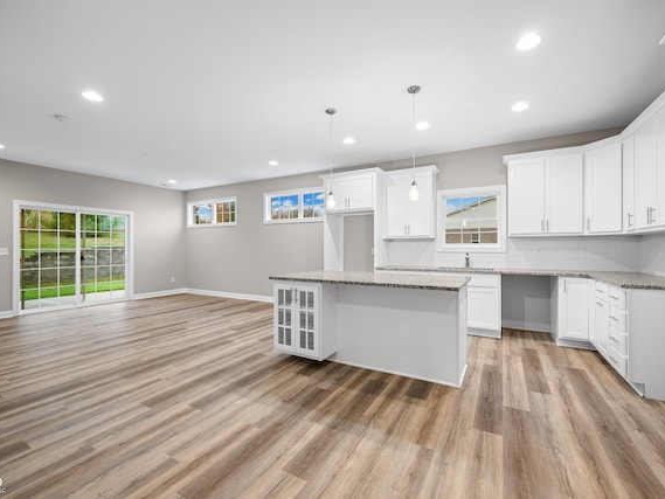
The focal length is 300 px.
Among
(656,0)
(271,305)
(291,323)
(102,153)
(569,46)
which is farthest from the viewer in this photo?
(271,305)

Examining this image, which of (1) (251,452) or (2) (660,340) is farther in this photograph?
(2) (660,340)

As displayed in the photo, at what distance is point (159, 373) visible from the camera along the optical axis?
122 inches

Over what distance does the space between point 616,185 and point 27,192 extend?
9357 millimetres

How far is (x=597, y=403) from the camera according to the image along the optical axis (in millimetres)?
2346

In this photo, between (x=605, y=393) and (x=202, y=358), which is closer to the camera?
(x=605, y=393)

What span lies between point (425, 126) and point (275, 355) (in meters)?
3.44

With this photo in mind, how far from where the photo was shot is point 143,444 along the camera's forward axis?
1.99 metres

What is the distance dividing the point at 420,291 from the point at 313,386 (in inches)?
51.9

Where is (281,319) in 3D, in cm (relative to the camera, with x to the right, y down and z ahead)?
(-57, 79, 343)

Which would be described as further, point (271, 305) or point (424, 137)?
point (271, 305)

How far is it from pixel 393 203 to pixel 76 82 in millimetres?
4111

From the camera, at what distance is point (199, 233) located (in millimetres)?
8214

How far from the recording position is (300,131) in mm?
4180

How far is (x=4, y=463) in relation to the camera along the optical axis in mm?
1841

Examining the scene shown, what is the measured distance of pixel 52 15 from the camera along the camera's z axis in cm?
214

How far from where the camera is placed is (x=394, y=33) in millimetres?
2230

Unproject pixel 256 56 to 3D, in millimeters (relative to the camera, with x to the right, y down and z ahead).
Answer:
(-631, -1617, 2566)

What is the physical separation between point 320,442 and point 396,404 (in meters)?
0.74

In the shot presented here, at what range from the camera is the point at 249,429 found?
83.7 inches

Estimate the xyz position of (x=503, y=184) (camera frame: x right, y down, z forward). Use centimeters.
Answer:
(259, -99, 448)

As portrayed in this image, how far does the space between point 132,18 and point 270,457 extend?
10.00 ft

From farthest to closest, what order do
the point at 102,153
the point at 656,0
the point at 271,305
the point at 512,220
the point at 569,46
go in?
1. the point at 271,305
2. the point at 102,153
3. the point at 512,220
4. the point at 569,46
5. the point at 656,0
